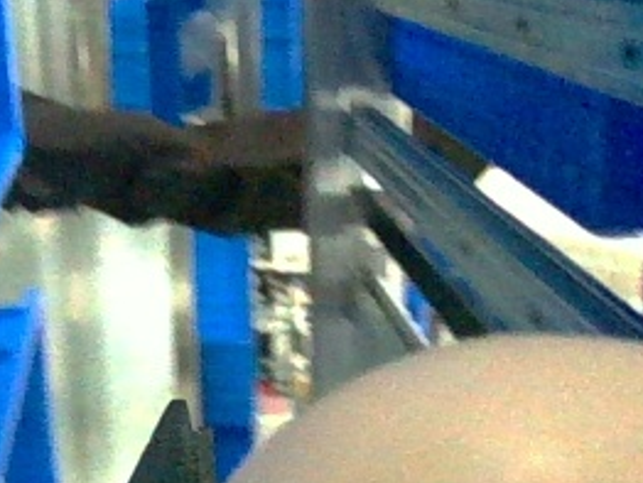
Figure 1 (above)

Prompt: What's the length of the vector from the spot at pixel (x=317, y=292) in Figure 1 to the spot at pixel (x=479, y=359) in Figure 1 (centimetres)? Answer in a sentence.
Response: The vector from the spot at pixel (x=317, y=292) in Figure 1 to the spot at pixel (x=479, y=359) in Figure 1 has a length of 95.4 centimeters.

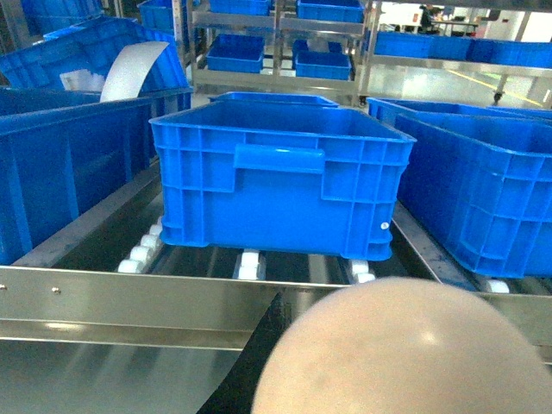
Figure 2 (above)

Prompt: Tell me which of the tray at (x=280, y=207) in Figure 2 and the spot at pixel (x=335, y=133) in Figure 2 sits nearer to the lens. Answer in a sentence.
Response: Of the spot at pixel (x=335, y=133) in Figure 2 and the tray at (x=280, y=207) in Figure 2, the one nearer the lens is the tray at (x=280, y=207) in Figure 2.

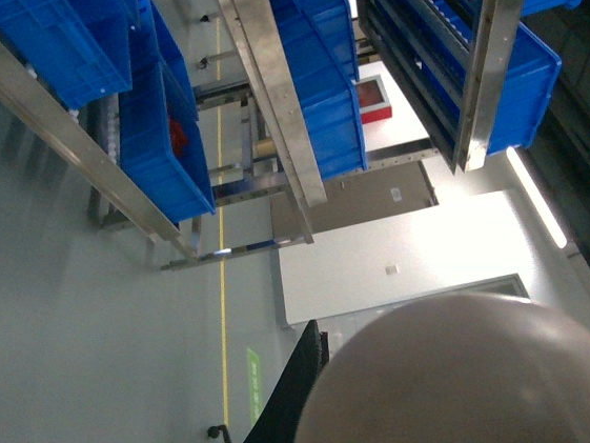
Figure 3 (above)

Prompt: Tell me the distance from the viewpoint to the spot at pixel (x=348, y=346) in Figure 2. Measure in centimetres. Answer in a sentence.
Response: The spot at pixel (x=348, y=346) in Figure 2 appears at a camera distance of 7.1 centimeters.

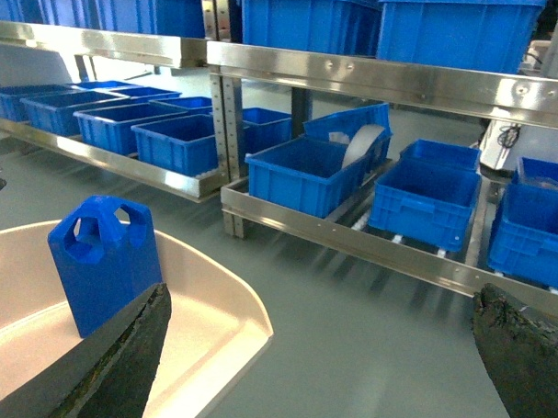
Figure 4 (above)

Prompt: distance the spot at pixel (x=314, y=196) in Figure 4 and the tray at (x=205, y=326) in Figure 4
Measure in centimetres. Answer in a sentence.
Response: Taking depth into account, the spot at pixel (x=314, y=196) in Figure 4 and the tray at (x=205, y=326) in Figure 4 are 109.4 centimeters apart.

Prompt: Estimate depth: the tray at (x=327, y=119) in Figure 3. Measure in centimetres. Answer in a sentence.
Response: Along the camera's viewing axis, the tray at (x=327, y=119) in Figure 3 is 123.1 centimeters out.

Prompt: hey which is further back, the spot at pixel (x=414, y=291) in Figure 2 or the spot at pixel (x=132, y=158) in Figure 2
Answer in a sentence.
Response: When the spot at pixel (x=414, y=291) in Figure 2 and the spot at pixel (x=132, y=158) in Figure 2 are compared by camera distance, the farther is the spot at pixel (x=132, y=158) in Figure 2.

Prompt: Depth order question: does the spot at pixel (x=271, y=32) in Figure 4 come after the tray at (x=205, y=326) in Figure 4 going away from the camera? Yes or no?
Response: Yes

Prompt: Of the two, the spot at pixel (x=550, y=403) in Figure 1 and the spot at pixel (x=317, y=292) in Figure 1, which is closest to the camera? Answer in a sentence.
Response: Comparing the spot at pixel (x=550, y=403) in Figure 1 and the spot at pixel (x=317, y=292) in Figure 1, the smaller distance from the camera belongs to the spot at pixel (x=550, y=403) in Figure 1.

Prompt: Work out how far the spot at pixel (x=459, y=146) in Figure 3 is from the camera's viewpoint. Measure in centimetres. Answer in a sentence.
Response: The camera is separated from the spot at pixel (x=459, y=146) in Figure 3 by 129.0 centimeters.

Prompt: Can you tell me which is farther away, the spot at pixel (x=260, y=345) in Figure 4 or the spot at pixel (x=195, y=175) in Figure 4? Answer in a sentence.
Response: Of the pair the spot at pixel (x=260, y=345) in Figure 4 and the spot at pixel (x=195, y=175) in Figure 4, the one farther out is the spot at pixel (x=195, y=175) in Figure 4.

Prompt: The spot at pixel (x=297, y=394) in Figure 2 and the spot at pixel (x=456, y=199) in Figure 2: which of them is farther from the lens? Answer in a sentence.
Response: Of the spot at pixel (x=297, y=394) in Figure 2 and the spot at pixel (x=456, y=199) in Figure 2, the one farther from the camera is the spot at pixel (x=456, y=199) in Figure 2.

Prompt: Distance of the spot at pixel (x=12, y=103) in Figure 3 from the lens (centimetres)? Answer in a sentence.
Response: The estimated depth of the spot at pixel (x=12, y=103) in Figure 3 from the camera is 99.2 centimeters.

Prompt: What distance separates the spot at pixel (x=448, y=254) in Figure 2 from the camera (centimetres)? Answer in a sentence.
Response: The photo places the spot at pixel (x=448, y=254) in Figure 2 at a depth of 50.2 centimeters.

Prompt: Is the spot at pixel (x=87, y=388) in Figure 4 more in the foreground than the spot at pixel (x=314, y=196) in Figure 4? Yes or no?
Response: Yes

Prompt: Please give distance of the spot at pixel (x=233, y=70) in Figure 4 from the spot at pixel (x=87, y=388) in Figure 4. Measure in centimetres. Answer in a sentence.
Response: The actual distance between the spot at pixel (x=233, y=70) in Figure 4 and the spot at pixel (x=87, y=388) in Figure 4 is close to 129.0 centimeters.

